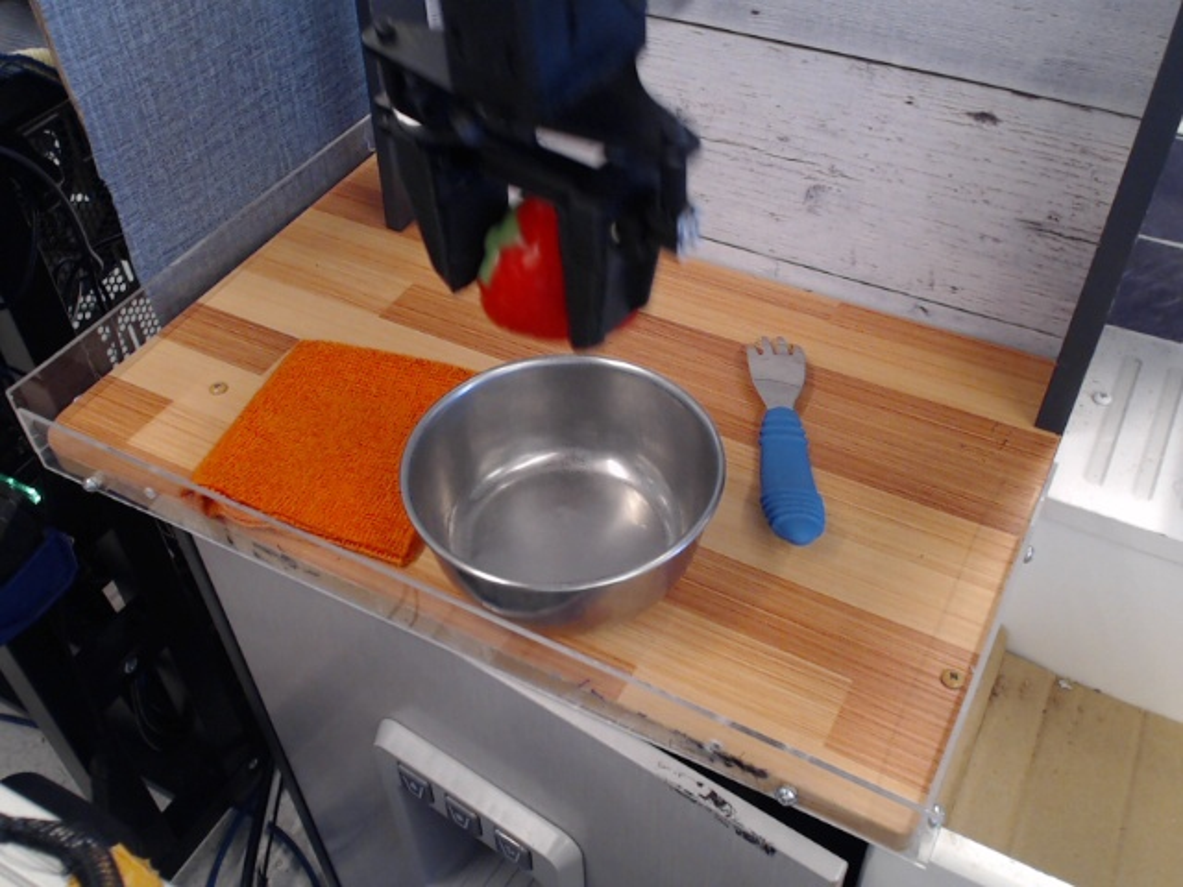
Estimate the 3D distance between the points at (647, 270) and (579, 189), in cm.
4.1
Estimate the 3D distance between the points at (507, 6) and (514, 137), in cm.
4.9
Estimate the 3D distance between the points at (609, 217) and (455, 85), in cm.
5.1
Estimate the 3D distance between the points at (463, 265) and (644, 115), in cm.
8.5
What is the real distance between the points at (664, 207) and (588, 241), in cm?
2.0
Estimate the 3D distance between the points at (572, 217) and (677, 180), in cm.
2.7
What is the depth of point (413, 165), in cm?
30.0
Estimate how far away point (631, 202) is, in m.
0.27
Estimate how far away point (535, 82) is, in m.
0.26
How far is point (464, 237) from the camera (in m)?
0.32
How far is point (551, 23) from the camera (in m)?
0.25
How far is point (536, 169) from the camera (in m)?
0.28
